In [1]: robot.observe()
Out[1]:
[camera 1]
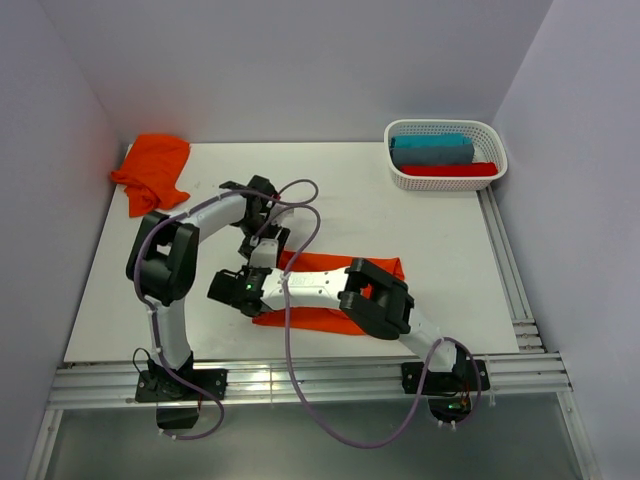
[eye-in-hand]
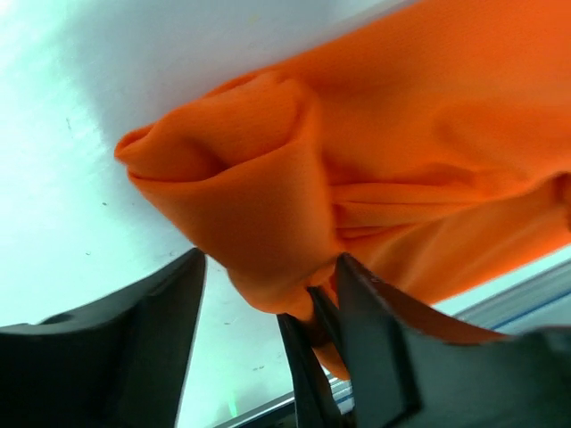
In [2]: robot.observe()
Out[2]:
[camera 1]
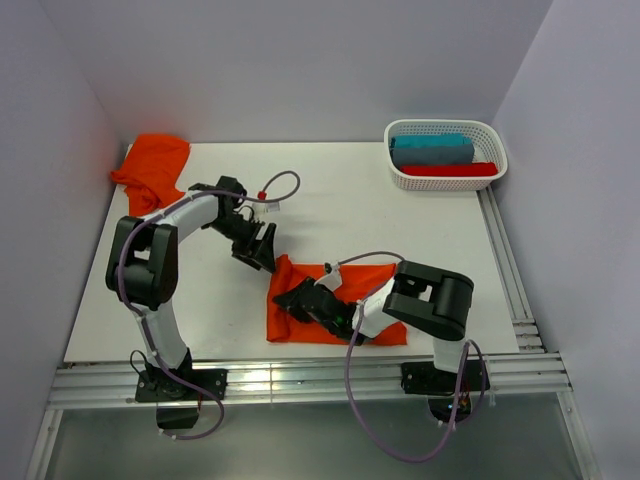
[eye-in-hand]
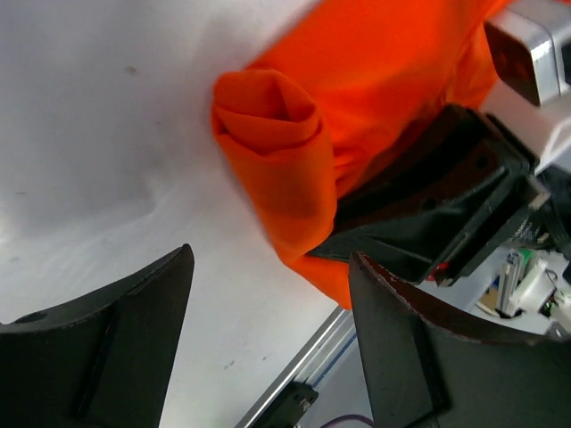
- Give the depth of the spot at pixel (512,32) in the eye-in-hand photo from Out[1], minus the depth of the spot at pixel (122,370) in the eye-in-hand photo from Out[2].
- 32 millimeters.
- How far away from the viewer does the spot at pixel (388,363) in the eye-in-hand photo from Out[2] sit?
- 93 millimeters.
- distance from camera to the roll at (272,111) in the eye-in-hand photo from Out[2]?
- 161 millimeters.
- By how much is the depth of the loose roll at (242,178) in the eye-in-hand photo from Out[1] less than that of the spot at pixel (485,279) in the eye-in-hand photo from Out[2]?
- 680 millimeters.
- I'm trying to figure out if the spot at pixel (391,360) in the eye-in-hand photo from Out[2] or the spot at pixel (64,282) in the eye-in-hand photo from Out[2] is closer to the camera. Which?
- The spot at pixel (391,360) in the eye-in-hand photo from Out[2].
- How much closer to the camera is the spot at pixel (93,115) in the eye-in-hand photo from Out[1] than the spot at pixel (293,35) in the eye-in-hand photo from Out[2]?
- 58 millimeters.
